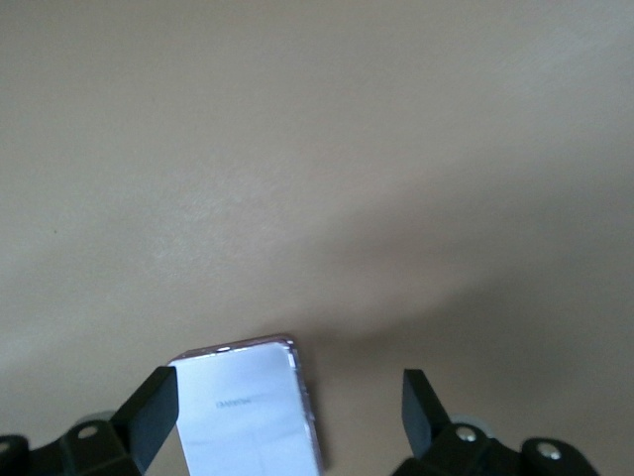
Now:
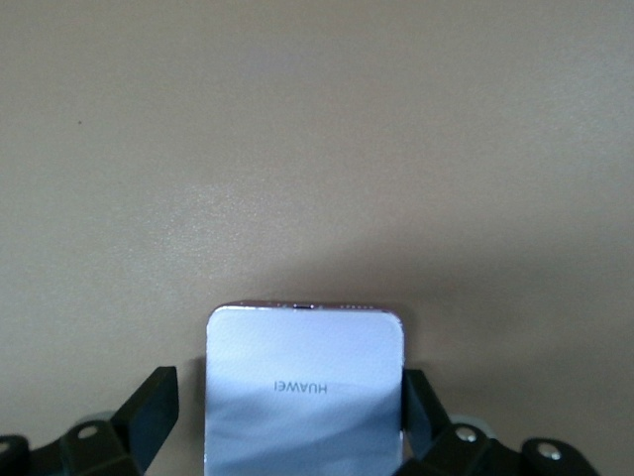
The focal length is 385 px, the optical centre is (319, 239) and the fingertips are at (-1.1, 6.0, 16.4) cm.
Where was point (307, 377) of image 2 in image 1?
[236, 396]
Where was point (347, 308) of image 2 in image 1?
[252, 345]
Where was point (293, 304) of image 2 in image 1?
[217, 349]
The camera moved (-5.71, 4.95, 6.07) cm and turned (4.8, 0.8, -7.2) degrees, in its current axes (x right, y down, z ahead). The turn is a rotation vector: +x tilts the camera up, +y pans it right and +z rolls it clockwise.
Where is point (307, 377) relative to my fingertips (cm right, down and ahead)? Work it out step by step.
Same point in image 1: (236, 396)
Lens distortion: small
With the camera's turn undone = (236, 396) rotated by (-4.8, -0.8, 7.2) degrees = (205, 423)
Shift in x = 205 - 307 = -102 px
Pixels from centre = 205 - 319 = -114 px
Depth = (focal length × move right - pixels from centre × move ahead) / shift = (385 × (-5.71) - (-114) × 6.07) / (-102) = (-2198.35 - (-691.98)) / (-102) = -1506.37 / (-102) = 14.8 cm
Right of the camera = (x - centre x) × depth / focal length = (307 - 319) × 14.8 / 385 = -0.5 cm
Down from the camera = (y - centre y) × depth / focal length = (377 - 239) × 14.8 / 385 = 5.3 cm
Offset = (right, down, depth) - fingertips = (-0.5, 5.3, 14.8) - (-1.1, 6.0, 16.4) = (0.6, -0.7, -1.6) cm
Between the fingers? yes
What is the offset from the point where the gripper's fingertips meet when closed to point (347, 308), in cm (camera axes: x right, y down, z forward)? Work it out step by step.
Same point in image 1: (252, 345)
Lens distortion: small
With the camera's turn undone = (252, 345) rotated by (-4.8, -0.8, 7.2) degrees = (229, 371)
Shift in x = 229 - 347 = -118 px
Pixels from centre = 229 - 319 = -90 px
Depth = (focal length × move right - pixels from centre × move ahead) / shift = (385 × (-5.71) - (-90) × 6.07) / (-118) = (-2198.35 - (-546.3)) / (-118) = -1652.05 / (-118) = 14.0 cm
Right of the camera = (x - centre x) × depth / focal length = (347 - 319) × 14.0 / 385 = 1.0 cm
Down from the camera = (y - centre y) × depth / focal length = (308 - 239) × 14.0 / 385 = 2.5 cm
Offset = (right, down, depth) - fingertips = (1.0, 2.5, 14.0) - (-1.1, 6.0, 16.4) = (2.1, -3.5, -2.4) cm
Between the fingers? no
